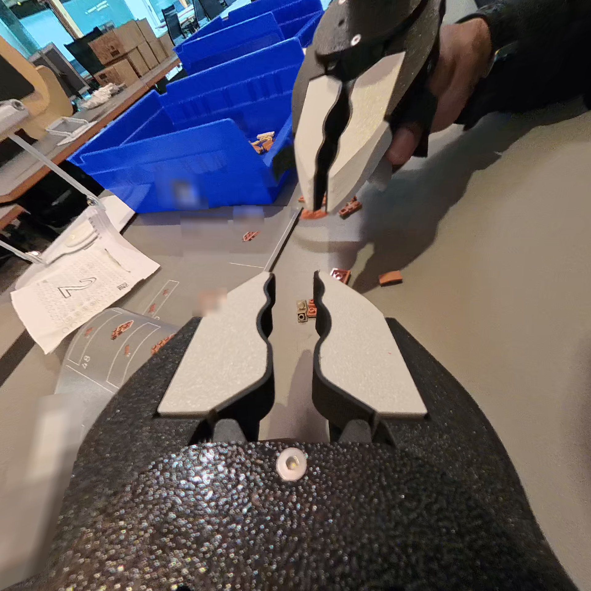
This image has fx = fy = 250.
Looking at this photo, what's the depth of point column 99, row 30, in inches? Maybe 82.3 in.
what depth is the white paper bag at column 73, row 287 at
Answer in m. Estimated at 0.317 m.
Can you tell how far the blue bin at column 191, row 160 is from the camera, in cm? 27.8 cm.
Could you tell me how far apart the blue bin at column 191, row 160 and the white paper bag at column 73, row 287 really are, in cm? About 22.3 cm, straight-line.
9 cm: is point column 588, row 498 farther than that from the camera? Yes.
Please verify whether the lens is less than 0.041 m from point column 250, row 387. No.
